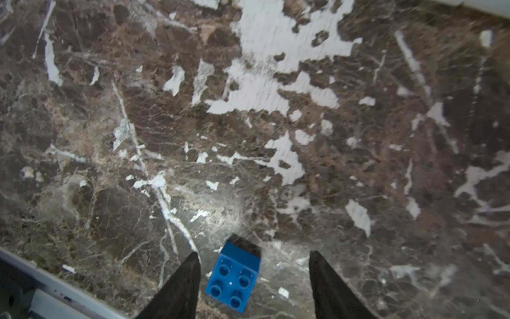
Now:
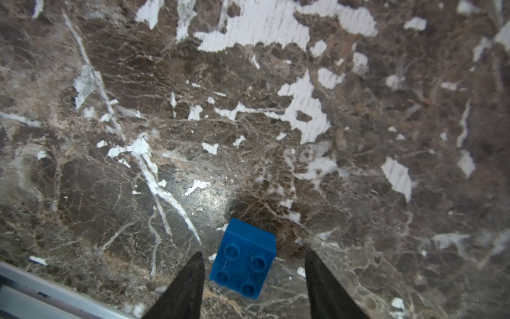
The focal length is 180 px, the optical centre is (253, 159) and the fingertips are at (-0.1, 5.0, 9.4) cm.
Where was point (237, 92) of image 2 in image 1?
[235, 144]
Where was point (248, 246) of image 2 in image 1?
[237, 266]
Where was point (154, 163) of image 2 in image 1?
[169, 194]
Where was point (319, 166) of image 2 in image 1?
[296, 203]
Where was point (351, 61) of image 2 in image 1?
[320, 126]
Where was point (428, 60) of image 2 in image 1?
[378, 127]
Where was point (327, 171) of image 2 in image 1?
[303, 208]
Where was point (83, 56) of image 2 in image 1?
[123, 112]
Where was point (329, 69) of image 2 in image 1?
[304, 131]
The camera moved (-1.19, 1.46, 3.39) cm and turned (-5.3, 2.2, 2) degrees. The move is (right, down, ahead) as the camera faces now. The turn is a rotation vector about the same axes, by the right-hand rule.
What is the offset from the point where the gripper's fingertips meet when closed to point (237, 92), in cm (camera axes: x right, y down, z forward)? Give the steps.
In image 1: (235, 144)
Lens distortion: small, but non-square pixels can throw off triangulation
Estimated depth: about 11.4 cm
Right of the camera: about -1.0 cm
Down from the camera: about -4.0 cm
From the fingertips = (right, down, depth) - fingertips = (-1.0, -4.0, 11.4) - (-0.1, 5.0, 9.4) = (-0.9, -9.0, 2.0) cm
Is that point where the fingertips would close? no
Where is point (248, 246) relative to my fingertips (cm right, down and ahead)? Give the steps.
In image 1: (237, 266)
Lens distortion: small
With the camera's turn undone = (237, 266) rotated by (5.3, -2.2, -2) degrees = (234, 245)
Parallax in x = 234 - 248 = -14 px
Pixels from centre = 234 - 253 = -19 px
Depth = (focal length * move right - pixels from centre * move ahead) / parallax = (180 * (-1.19) - (-19) * 3.39) / (-14) = (-214.2 - (-64.41)) / (-14) = -149.79 / (-14) = 10.7 cm
Right of the camera: about -0.3 cm
Down from the camera: about 4.8 cm
From the fingertips = (right, down, depth) - fingertips = (-0.3, 4.8, 10.7) - (-0.1, 5.0, 9.4) = (-0.2, -0.2, 1.3) cm
Is that point where the fingertips would close? maybe
